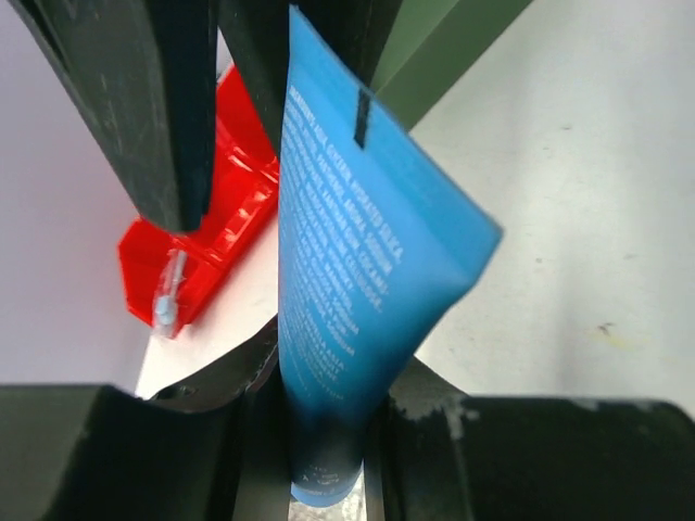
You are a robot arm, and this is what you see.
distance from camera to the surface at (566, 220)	28.9 cm
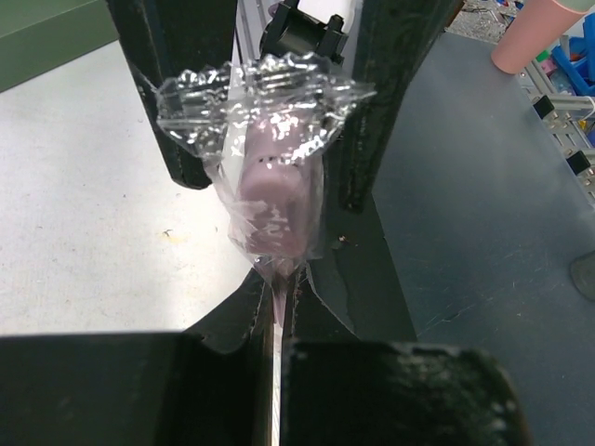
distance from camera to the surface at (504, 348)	41.1 cm
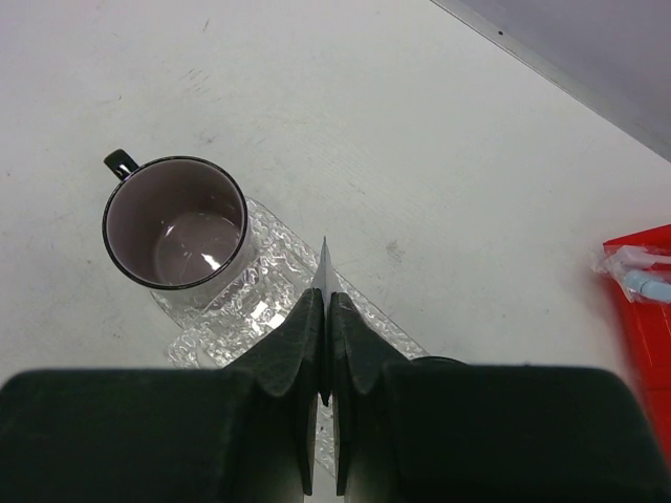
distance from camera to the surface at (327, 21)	42.6 cm
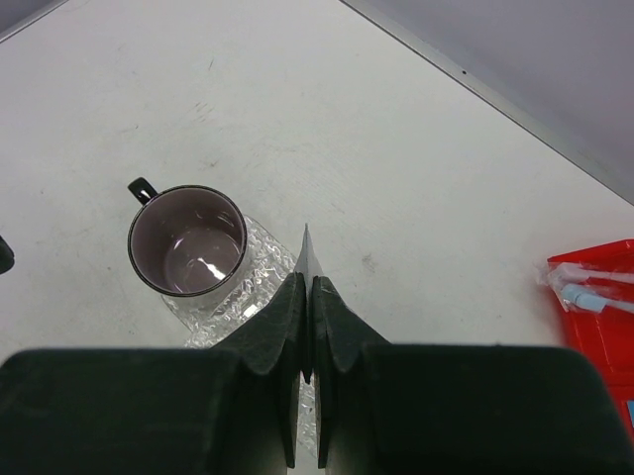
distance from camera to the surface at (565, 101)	45.4 cm
